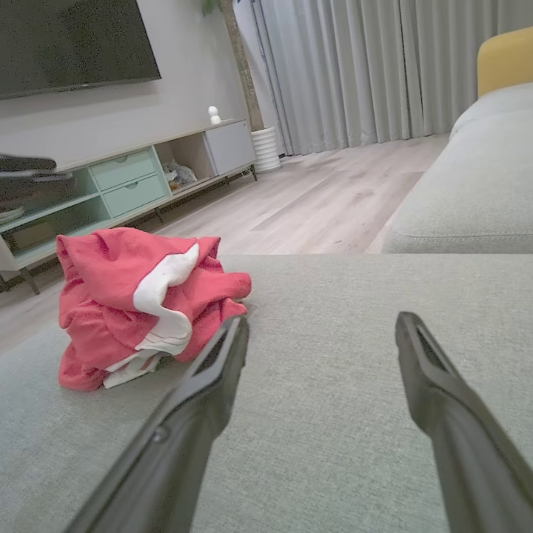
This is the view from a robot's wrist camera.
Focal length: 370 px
[request] If arms enter from the left and right edges of the photo and the nearer arm always does the grasp, should the right arm take the garment at pixel (138, 304)?
[reply] No
[request] Drag the garment at pixel (138, 304) horizontally toward the nearest side edge of the frame. Which of its sides is at the back, left or right?
[reply] Right
